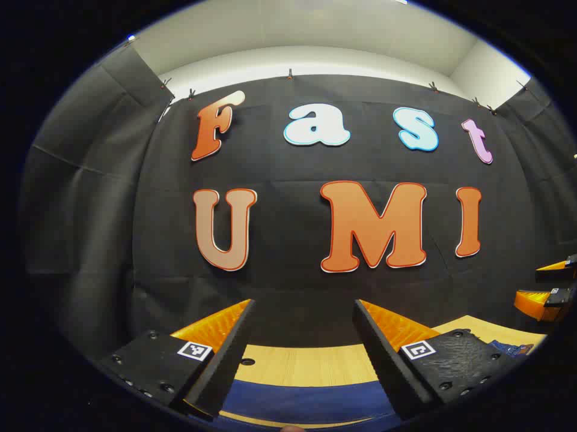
### Depth reading at the surface at (341, 146)? Report lengths in cm. Roughly is fine. Spell it out.
Sixty centimetres.

### Q: distance between the surface at (268, 299) and the surface at (366, 102)? Report lengths in cm. Roughly is fine. Spell it out.
Ninety-two centimetres.

### Estimate how far the surface at (288, 326) lies from the surface at (295, 320) in the physical scene. Report lengths in cm. Roughly is fine. Spell it out.
Four centimetres.

### What's the distance to the surface at (295, 320) from the camera position? Report lengths in cm. Roughly is fine. Spell it out.
Fifty-eight centimetres.

### Along the viewing direction, how far away is the surface at (321, 270)? Report lengths in cm. Roughly is fine. Spell it out.
Fifty-seven centimetres.

### I want to know how far the surface at (268, 299) is from the camera. Report lengths in cm. Roughly is fine. Spell it out.
Fifty-nine centimetres.

### How far does the surface at (366, 102) lie from the point of view of this shot? Report lengths in cm. Roughly is fine. Spell it out.
Fifty-eight centimetres.

### Say the depth of the surface at (335, 113). Report lengths in cm. Roughly is fine. Spell it out.
Sixty-one centimetres.

